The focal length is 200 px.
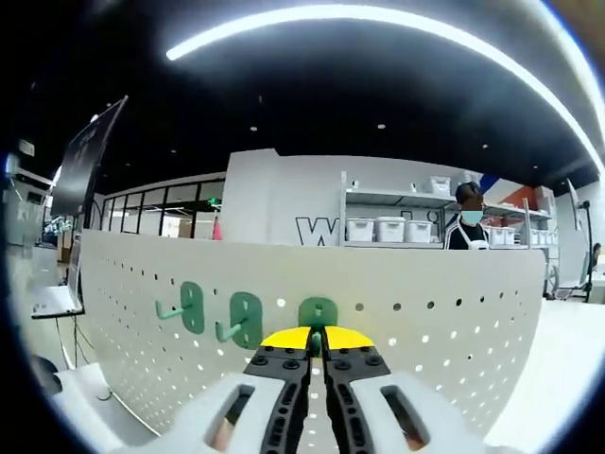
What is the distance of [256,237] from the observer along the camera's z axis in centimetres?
253.9

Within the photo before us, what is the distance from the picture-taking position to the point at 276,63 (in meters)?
1.398

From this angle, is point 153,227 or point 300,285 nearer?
point 300,285

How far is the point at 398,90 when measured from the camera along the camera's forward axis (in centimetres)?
158.9

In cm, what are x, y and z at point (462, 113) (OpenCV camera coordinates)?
(181.7, -145.5, 159.7)

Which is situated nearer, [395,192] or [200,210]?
[395,192]

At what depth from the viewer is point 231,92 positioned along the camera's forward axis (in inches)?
66.72

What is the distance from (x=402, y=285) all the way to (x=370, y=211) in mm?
2535

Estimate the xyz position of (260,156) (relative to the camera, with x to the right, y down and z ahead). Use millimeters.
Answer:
(-782, -1112, 2721)

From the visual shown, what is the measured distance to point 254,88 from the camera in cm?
169.2

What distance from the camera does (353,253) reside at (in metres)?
0.124

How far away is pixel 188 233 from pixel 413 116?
13.750ft

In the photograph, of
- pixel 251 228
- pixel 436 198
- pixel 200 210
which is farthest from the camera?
pixel 200 210

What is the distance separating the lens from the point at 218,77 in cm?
145.5

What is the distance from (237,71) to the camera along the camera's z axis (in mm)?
1431

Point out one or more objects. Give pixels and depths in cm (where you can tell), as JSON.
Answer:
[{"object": "person", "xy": [466, 224]}, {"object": "pegboard", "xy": [435, 323], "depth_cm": 11.2}, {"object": "dark screen", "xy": [86, 161]}]

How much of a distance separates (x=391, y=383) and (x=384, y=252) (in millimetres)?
84

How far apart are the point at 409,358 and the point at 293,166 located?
2917 mm
